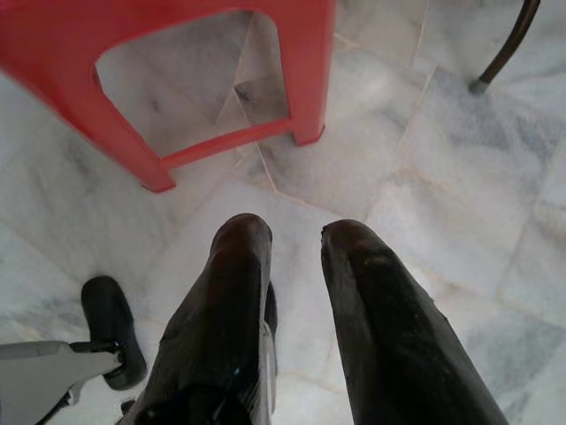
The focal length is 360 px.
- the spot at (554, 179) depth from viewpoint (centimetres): 67.7
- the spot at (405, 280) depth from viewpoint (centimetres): 7.0
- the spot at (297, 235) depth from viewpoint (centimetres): 64.7
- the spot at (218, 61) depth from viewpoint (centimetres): 65.6
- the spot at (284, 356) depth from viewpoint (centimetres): 63.0
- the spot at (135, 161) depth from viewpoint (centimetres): 48.8
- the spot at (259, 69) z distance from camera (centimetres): 65.8
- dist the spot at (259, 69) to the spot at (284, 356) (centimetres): 51.9
